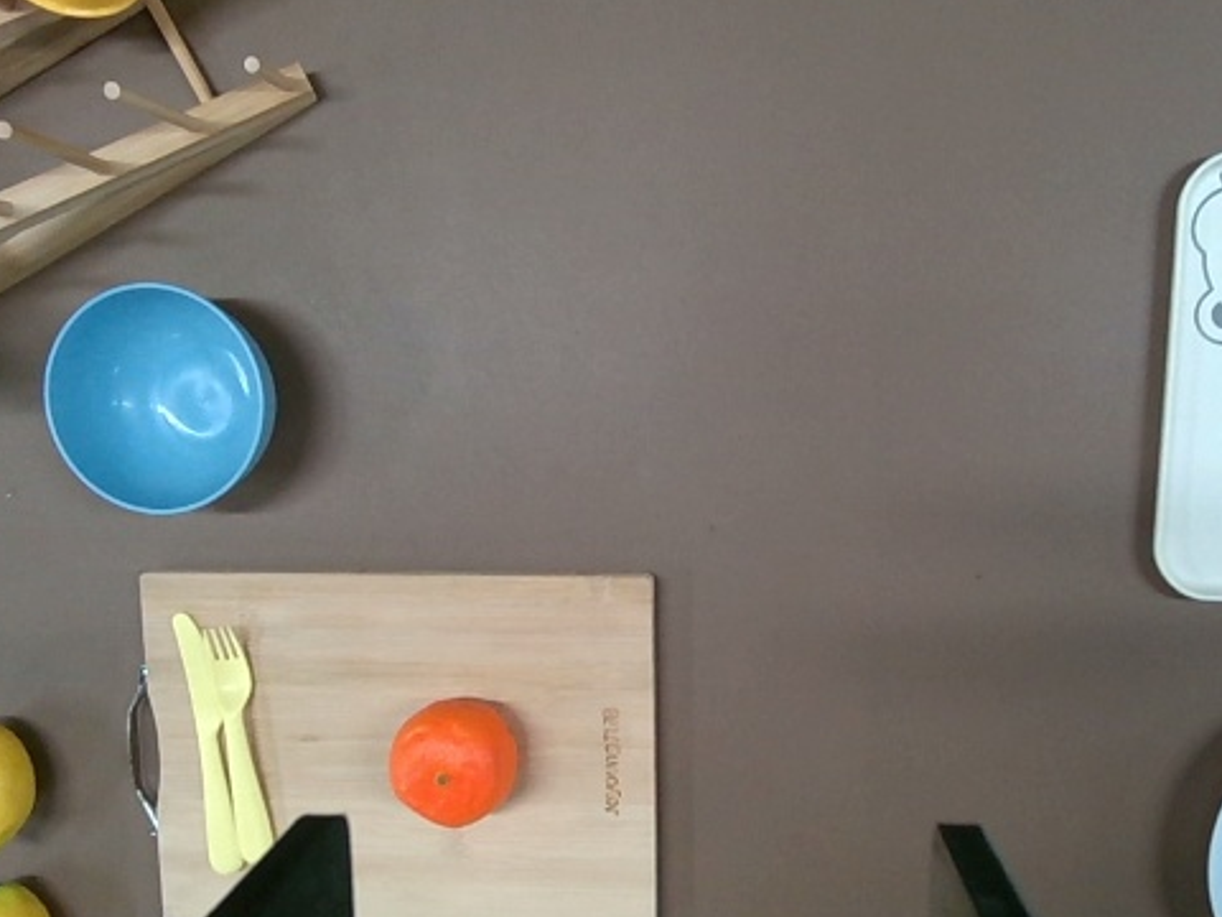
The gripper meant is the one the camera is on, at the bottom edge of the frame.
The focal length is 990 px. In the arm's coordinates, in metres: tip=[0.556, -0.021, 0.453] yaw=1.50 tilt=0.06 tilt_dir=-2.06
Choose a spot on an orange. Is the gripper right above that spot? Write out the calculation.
Orange: pixel (456, 755)
Where the gripper would land: (729, 558)
Gap right in the image: about -0.158 m
Gap up in the image: about -0.105 m
Image right, in the arm's axes = (cos(yaw), sin(yaw)) = (cos(1.50), sin(1.50)) = (0.071, 0.997)
Image up, in the arm's axes = (-sin(yaw), cos(yaw)) = (-0.997, 0.071)
Move = gap right * image right + gap up * image up = -0.158 * (0.071, 0.997) + (-0.105) * (-0.997, 0.071) = (0.093, -0.165) m
New position = tip + move = (0.556, -0.021) + (0.093, -0.165) = (0.649, -0.186) m
Distance to move = sqrt(0.093^2 + (-0.165)^2) = 0.189 m
Lined up (within 0.02 m)? 0.189 >= 0.02, so no
